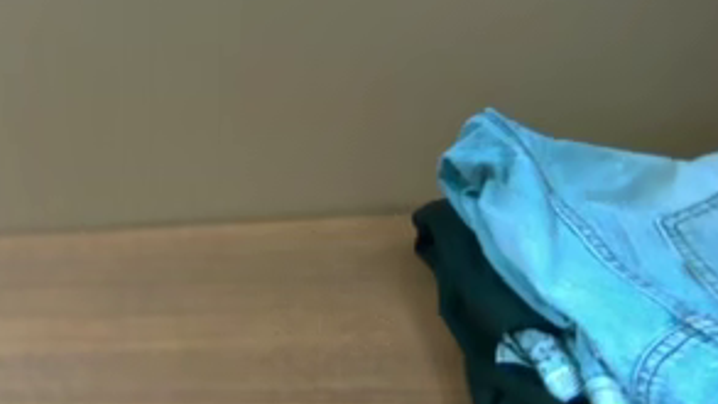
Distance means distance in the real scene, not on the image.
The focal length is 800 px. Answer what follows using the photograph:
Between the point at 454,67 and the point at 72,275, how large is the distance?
12.71 inches

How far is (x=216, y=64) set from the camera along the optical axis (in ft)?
1.912

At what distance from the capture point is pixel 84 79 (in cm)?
58.4

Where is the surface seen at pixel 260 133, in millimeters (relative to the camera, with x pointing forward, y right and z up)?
(610, -77, 53)

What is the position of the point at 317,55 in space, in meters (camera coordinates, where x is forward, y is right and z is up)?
(0.583, -0.032, 0.108)

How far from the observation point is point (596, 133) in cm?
61.9

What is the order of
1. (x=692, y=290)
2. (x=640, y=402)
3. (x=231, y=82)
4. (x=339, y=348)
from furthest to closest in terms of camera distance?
(x=231, y=82) > (x=339, y=348) > (x=692, y=290) > (x=640, y=402)

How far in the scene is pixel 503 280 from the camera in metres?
0.453

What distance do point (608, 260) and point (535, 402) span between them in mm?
94

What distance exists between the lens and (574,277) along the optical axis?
42.0 centimetres

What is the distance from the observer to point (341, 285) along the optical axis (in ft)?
1.781

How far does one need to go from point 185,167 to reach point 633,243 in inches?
13.11

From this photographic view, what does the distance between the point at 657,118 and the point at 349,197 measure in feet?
0.760

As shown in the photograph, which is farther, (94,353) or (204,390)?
(94,353)

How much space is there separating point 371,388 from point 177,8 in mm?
302

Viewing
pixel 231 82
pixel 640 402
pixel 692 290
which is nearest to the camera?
pixel 640 402

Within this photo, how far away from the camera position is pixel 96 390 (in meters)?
0.448

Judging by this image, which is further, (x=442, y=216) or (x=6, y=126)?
(x=6, y=126)

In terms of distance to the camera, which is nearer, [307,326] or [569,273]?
[569,273]

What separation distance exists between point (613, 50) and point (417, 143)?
151 millimetres

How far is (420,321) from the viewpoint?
0.498 m

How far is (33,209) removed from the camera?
637 millimetres

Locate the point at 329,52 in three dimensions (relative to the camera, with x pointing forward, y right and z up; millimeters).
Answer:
(582, -23, 109)
